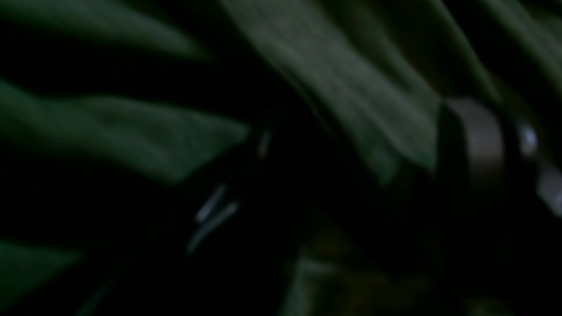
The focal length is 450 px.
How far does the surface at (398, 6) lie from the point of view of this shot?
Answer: 12.9 centimeters
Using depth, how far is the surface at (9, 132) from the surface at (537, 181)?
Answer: 9.9 centimeters
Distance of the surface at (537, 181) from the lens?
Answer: 7.7 centimeters
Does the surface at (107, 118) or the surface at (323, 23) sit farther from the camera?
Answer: the surface at (323, 23)
